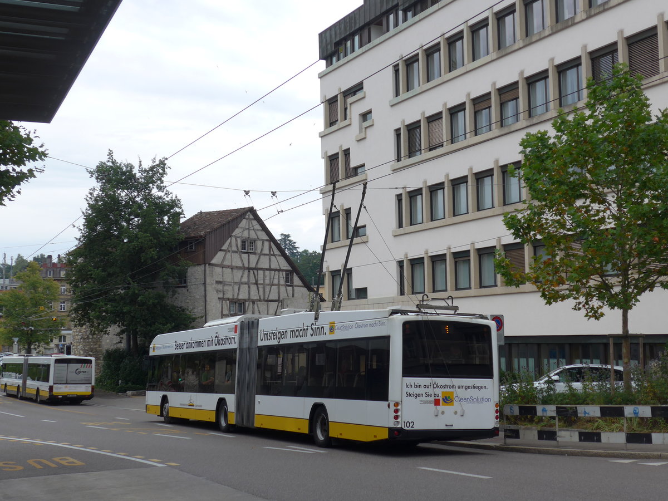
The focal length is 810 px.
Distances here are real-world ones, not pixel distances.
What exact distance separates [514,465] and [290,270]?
47.7m

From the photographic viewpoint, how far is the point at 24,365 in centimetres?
4841

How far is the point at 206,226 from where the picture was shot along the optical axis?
5734 cm

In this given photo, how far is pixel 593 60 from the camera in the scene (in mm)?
27578

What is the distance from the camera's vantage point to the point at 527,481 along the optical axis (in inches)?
442

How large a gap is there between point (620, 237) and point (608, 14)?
40.5 ft

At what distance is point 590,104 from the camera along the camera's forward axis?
18.8m

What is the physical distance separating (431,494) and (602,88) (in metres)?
11.7

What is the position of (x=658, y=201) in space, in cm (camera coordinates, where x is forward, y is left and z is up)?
(1755, -702, 105)

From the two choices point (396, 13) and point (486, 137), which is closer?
point (486, 137)

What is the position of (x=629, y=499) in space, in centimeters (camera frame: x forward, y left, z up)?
(945, -344, -289)

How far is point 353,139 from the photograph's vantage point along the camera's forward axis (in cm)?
3969

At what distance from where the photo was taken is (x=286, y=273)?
60.5 meters

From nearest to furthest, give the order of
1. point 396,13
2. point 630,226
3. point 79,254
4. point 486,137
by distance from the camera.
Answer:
point 630,226
point 486,137
point 396,13
point 79,254

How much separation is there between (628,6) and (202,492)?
72.4 feet

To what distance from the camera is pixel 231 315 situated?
5659cm

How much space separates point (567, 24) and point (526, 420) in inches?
626

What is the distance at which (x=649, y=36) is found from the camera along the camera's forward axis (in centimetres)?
2575

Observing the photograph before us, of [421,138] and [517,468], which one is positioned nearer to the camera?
[517,468]

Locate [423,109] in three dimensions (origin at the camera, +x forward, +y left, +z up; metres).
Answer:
(35.09, -3.86, 6.08)

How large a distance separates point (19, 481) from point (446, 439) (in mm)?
7786

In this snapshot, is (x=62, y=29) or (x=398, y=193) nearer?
(x=62, y=29)

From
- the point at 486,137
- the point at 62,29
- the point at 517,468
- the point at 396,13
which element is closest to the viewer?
the point at 62,29
